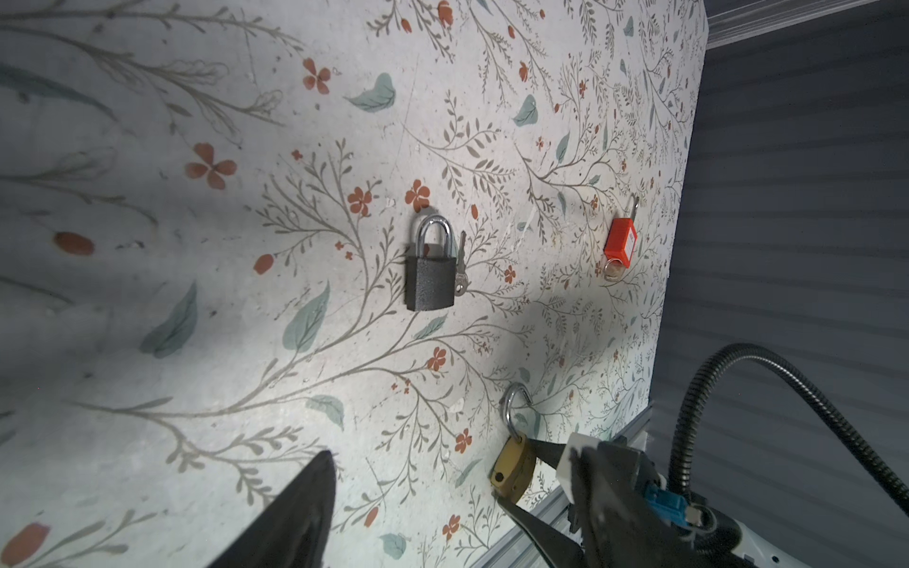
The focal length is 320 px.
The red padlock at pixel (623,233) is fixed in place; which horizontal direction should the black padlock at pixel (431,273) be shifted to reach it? Right.
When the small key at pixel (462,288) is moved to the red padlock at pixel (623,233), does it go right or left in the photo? Right.
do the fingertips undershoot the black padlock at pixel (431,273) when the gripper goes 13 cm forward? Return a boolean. False
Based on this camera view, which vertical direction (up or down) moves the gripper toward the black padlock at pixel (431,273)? Up.
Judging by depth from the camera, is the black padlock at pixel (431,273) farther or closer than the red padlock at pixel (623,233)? Closer.
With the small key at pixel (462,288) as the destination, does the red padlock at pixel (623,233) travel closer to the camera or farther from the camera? Closer.
